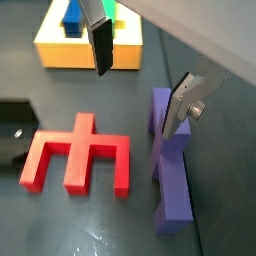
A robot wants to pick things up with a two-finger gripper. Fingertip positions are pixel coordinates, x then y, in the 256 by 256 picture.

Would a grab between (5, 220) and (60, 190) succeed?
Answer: No

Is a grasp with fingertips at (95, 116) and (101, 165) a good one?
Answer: Yes

